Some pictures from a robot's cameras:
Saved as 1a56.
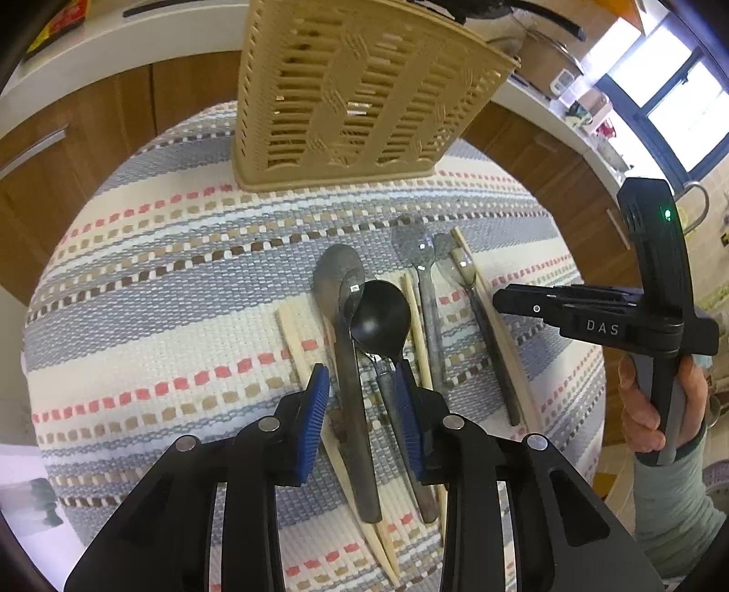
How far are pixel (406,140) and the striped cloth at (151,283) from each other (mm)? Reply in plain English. Just about 206 mm.
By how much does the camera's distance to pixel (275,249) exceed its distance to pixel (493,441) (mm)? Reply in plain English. Pixel (275,249) sits 103 mm further back.
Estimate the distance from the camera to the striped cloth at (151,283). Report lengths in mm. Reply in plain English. Its depth is about 134 mm.
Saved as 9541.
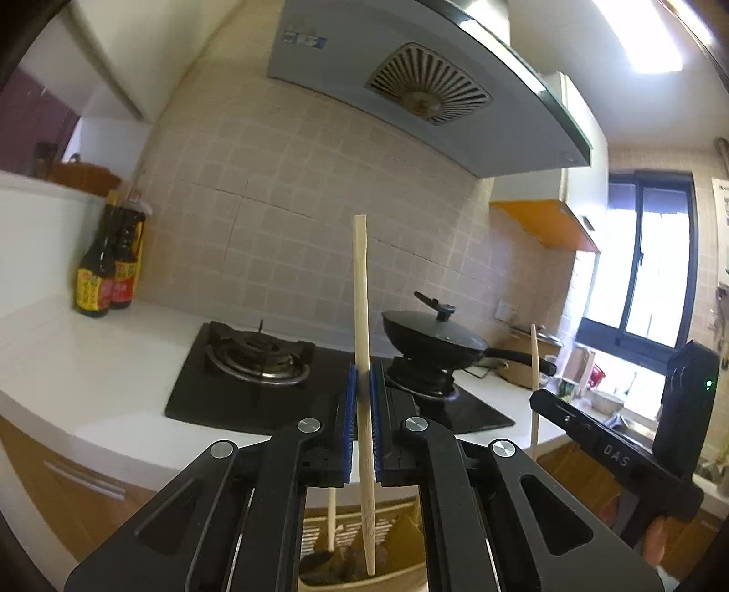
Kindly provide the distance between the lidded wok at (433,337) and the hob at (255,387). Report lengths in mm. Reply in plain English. They're about 378 mm apart.
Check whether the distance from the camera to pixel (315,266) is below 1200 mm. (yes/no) Yes.
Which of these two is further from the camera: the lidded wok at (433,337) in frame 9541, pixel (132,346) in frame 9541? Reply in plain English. The more distant is the lidded wok at (433,337) in frame 9541.
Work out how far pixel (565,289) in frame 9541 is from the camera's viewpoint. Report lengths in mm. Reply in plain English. Maybe 1167 mm.
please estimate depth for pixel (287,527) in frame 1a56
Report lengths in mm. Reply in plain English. Around 114 mm.
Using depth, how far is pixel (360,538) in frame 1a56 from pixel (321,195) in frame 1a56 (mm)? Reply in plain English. ~237 mm
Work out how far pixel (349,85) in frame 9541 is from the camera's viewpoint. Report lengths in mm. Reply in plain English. Around 652 mm.
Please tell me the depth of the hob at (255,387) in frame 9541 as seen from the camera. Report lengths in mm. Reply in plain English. Its depth is about 442 mm.
